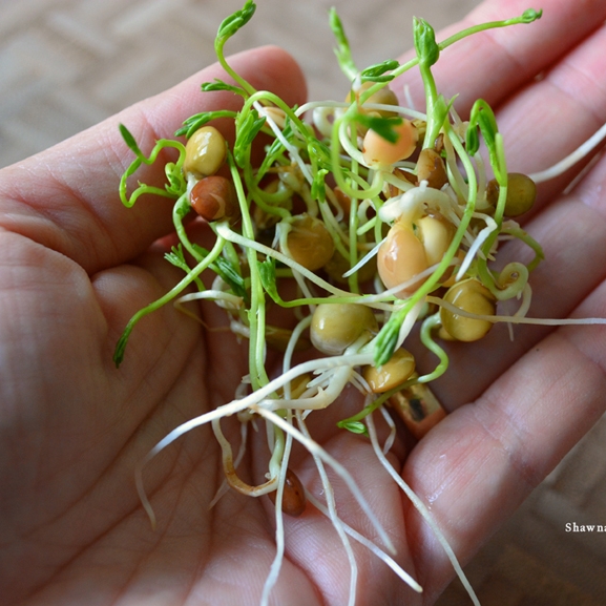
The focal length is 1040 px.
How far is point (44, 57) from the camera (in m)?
0.243
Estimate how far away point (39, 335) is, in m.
0.152
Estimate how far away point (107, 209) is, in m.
0.174
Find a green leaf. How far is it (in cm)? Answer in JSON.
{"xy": [341, 46], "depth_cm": 19.0}
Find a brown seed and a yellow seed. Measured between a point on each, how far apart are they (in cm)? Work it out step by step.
Brown seed: pixel (391, 372), depth ≈ 16.7 cm
Yellow seed: pixel (401, 258), depth ≈ 15.7 cm
Gap in the image plane ≈ 1.8 cm
Depth gap = 16.7 - 15.7 = 1.0 cm
Total distance = √(gap in the image plane² + depth gap²) = √(1.8² + 1.0²) = 2.1 cm
